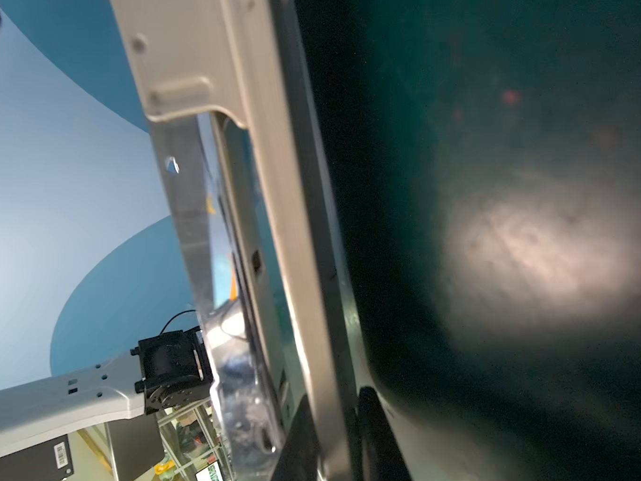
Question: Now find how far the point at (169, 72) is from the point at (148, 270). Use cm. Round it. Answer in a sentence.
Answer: The distance separating the point at (148, 270) and the point at (169, 72) is roughly 75 centimeters.

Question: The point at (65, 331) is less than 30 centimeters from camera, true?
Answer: No

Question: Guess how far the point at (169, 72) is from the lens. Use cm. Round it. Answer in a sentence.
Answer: The distance between the lens and the point at (169, 72) is 6 centimeters.

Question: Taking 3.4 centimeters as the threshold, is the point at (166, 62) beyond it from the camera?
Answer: Yes

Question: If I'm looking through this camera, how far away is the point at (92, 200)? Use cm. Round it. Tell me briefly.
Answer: The camera depth at the point at (92, 200) is 61 centimeters.

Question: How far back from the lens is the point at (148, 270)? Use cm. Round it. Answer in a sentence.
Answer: Relative to the camera, the point at (148, 270) sits at a depth of 72 centimeters.

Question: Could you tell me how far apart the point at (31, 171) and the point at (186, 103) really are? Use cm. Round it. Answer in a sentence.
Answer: The direct distance between the point at (31, 171) and the point at (186, 103) works out to 68 centimeters.

